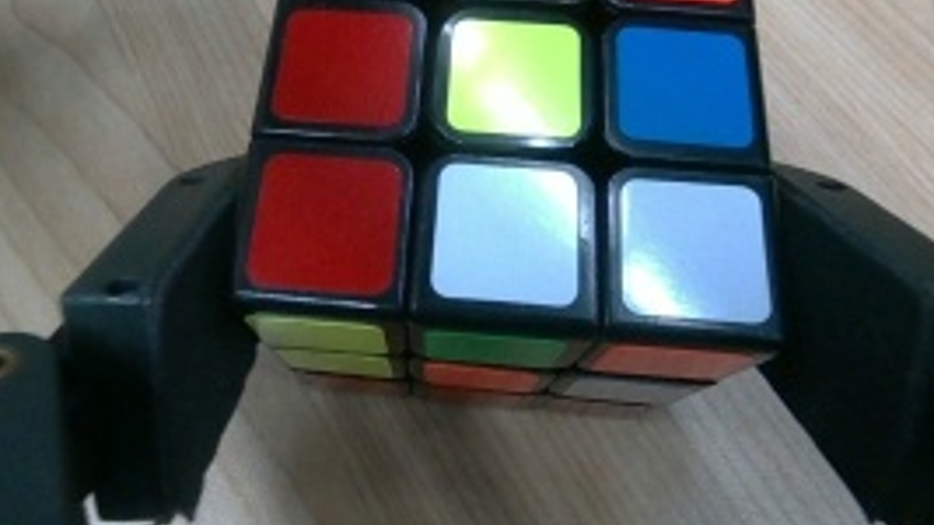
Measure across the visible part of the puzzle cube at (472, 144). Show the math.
Real size ≈ 5.2 cm
Opposite edges: (253, 132), (767, 161)
Size in pixels = √((767 - 253)² + (161 - 132)²) = 515 px
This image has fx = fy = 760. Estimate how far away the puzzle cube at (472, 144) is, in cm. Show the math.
Depth = focal length × real size / size in pixels = 760 × 5.2 / 515 = 7.7 cm
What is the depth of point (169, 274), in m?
0.068
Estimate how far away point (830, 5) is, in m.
0.155
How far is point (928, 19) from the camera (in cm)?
15.4
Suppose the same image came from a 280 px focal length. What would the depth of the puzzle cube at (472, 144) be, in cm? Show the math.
Depth = focal length × real size / size in pixels = 280 × 5.2 / 515 = 2.8 cm
